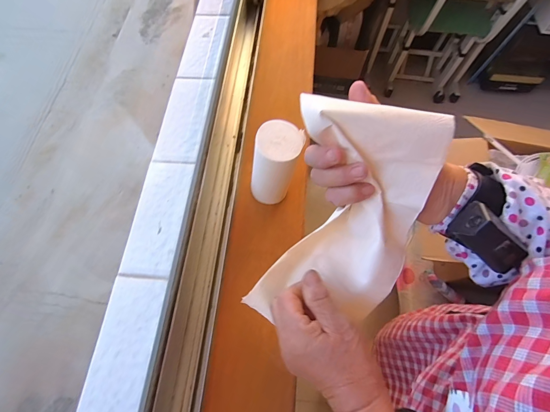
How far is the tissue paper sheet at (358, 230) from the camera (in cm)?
31.1
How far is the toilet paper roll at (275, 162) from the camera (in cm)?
44.1
